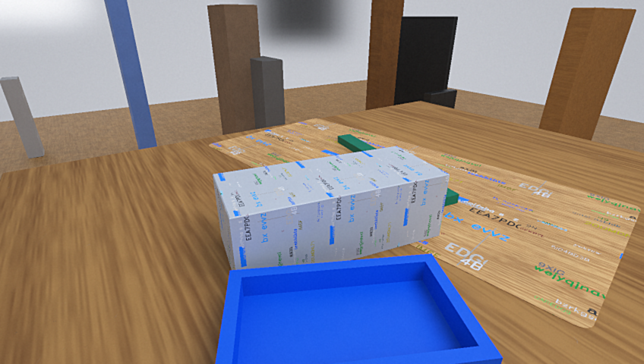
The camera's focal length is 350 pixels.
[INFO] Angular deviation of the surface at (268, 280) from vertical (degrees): 0°
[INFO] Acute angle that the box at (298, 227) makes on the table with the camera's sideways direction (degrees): 23°
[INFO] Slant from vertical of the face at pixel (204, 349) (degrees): 90°
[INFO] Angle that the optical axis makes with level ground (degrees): 25°
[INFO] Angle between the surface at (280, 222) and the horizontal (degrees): 90°
